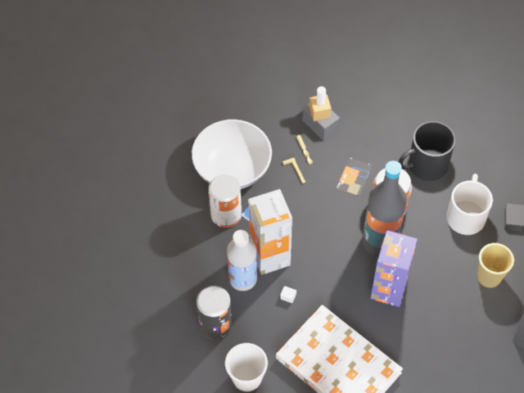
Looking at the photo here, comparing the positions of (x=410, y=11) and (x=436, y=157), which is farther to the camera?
(x=410, y=11)

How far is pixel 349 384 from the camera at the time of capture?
2197mm

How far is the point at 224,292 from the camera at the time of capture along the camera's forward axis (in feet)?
7.189

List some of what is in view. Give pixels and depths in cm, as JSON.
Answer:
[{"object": "card", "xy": [354, 176], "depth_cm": 246.6}, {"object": "mug", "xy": [431, 144], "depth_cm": 249.1}]

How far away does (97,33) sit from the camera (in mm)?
2676

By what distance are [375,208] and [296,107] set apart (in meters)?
0.445

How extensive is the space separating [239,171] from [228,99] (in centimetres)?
20.1

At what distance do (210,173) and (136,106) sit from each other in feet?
0.846

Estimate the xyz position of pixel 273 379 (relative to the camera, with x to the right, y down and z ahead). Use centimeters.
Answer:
(2.4, 36.9, 222.8)

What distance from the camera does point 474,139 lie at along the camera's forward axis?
8.250 feet

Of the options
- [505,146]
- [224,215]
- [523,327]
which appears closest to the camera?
[523,327]

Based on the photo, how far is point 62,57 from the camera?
2.639 m

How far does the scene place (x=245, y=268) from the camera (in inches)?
88.08

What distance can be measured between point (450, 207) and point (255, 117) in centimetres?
50.3

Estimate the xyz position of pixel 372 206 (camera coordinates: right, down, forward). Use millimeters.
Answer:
(221, 21, 2217)

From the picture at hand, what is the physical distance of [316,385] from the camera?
2.197 meters

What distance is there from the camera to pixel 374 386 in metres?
2.195

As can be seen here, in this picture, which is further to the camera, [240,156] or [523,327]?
[240,156]
